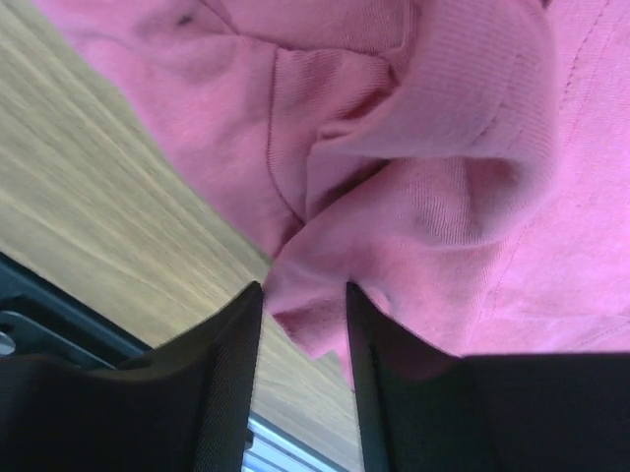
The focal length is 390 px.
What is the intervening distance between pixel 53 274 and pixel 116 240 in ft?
0.144

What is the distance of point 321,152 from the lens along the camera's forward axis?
106mm

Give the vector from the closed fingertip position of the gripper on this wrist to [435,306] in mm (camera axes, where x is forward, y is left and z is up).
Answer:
(10, -55, -9)

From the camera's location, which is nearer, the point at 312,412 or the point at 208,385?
the point at 208,385

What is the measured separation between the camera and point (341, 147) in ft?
0.329

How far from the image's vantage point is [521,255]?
0.143m

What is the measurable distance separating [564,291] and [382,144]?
0.385ft

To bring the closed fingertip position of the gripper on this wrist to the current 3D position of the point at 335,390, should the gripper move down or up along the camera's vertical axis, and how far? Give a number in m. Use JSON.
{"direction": "down", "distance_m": 0.076}

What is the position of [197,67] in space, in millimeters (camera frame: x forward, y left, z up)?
(94, 30, 42)

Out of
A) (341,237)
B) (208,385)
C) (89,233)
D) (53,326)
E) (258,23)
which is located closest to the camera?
(208,385)

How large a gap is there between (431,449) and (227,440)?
0.194 feet

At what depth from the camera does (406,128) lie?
90mm

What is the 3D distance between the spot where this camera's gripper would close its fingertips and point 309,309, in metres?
0.011

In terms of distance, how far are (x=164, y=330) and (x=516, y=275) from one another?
169mm

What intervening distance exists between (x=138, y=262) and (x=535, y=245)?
158 millimetres

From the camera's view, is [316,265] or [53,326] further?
[53,326]

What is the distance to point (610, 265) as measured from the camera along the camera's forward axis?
14.9 cm

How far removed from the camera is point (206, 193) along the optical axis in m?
0.120

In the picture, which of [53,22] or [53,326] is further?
[53,326]

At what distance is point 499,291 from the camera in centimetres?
15.8

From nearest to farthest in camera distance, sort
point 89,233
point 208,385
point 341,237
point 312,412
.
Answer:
1. point 208,385
2. point 341,237
3. point 89,233
4. point 312,412

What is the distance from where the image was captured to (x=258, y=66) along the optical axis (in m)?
0.095

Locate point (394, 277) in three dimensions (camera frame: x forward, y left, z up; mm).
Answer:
(141, -28, -15)

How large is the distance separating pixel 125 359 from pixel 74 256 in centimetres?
8.8

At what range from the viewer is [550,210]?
0.424 ft

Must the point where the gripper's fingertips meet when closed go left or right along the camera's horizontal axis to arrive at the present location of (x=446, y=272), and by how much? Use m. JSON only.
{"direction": "right", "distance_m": 0.054}

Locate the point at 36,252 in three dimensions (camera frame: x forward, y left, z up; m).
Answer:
(0.162, 0.119, -0.006)
